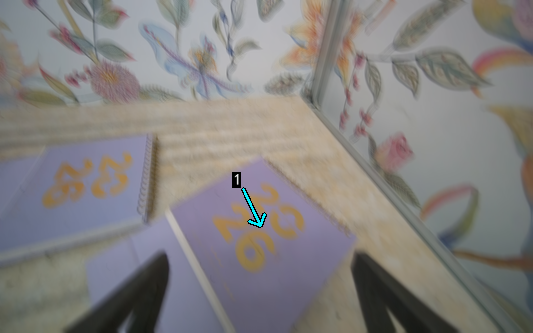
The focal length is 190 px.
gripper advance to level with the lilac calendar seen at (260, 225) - 9cm.
